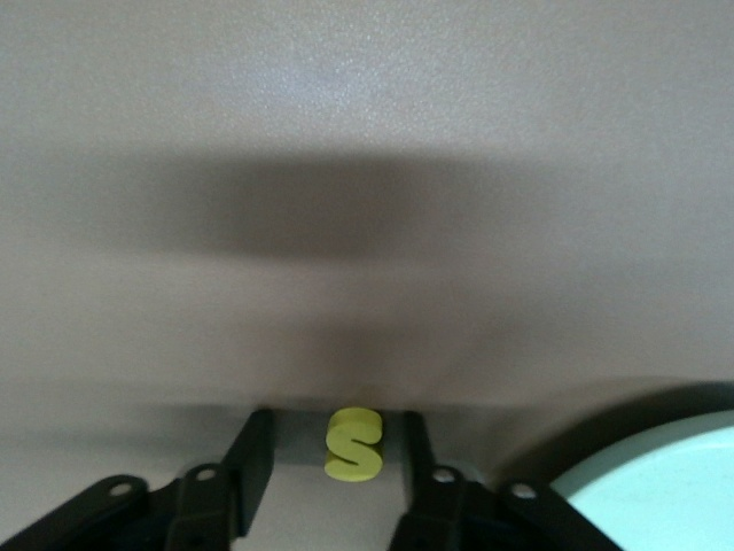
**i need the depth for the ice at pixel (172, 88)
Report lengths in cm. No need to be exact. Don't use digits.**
Not in view

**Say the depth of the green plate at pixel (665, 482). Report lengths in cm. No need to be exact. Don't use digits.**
Fifteen centimetres

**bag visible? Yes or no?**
No

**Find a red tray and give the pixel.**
Not in the image

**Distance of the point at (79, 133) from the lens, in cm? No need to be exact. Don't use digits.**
Thirteen centimetres

